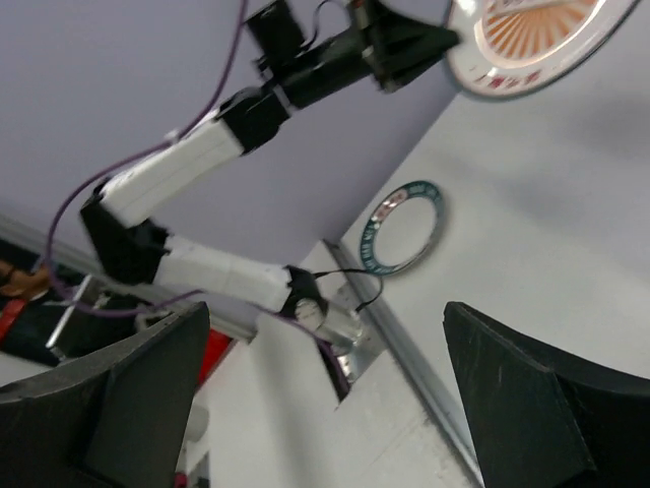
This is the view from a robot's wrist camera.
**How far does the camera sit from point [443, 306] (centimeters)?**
about 58.6 cm

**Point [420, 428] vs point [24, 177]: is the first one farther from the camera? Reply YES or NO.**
NO

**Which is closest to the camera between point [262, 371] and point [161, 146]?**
point [161, 146]

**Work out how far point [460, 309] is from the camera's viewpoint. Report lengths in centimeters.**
about 13.0 cm

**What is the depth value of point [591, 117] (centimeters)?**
about 54.5 cm

